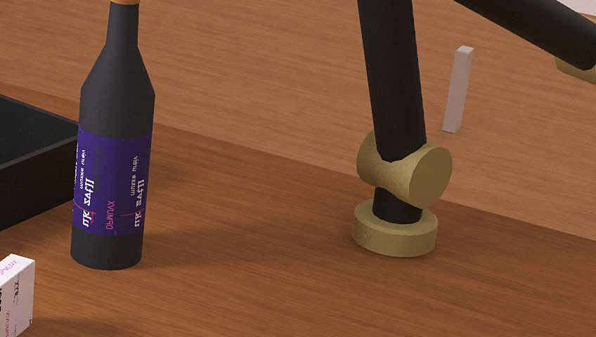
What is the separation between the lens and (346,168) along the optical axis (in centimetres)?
406.9

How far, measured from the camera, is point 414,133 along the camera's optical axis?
160.2 cm

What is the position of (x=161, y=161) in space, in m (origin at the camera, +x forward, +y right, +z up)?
(1.830, -0.170, 0.009)

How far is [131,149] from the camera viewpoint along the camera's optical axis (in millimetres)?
1496

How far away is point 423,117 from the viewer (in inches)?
63.25

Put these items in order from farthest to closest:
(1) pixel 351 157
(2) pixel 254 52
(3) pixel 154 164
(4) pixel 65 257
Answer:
1. (2) pixel 254 52
2. (1) pixel 351 157
3. (3) pixel 154 164
4. (4) pixel 65 257

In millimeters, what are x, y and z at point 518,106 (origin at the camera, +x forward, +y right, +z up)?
(4724, 708, 200)

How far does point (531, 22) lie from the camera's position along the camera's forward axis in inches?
64.47

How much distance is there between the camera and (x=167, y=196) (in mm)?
1735

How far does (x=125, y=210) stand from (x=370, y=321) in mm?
277

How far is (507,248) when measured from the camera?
1712 millimetres

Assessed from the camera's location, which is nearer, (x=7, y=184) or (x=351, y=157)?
(x=7, y=184)

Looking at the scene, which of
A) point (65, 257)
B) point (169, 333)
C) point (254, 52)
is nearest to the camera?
point (169, 333)

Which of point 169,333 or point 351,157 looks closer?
point 169,333

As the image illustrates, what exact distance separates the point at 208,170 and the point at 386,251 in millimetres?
286

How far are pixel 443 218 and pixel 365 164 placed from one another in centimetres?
16.9

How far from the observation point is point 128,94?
1474 millimetres

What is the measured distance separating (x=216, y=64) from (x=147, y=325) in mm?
3351

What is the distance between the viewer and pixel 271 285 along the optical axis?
155.6 cm

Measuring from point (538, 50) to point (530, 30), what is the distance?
3.721 m

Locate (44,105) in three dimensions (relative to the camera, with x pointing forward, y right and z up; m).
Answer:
(1.958, -0.337, 0.084)

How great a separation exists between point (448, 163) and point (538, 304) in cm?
18.6
